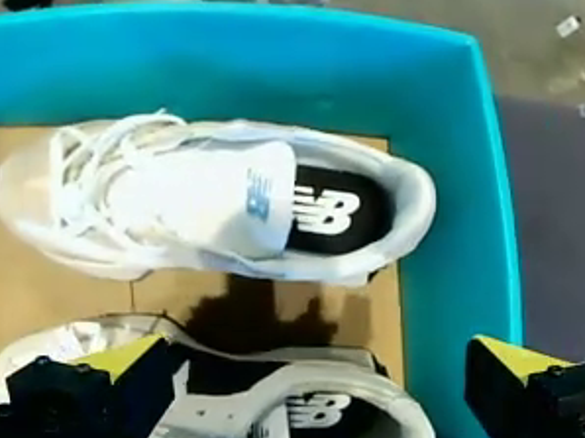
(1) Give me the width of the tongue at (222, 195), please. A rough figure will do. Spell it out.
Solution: five centimetres
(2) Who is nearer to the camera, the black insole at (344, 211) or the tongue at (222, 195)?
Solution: the tongue
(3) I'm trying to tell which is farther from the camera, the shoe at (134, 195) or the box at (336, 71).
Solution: the box
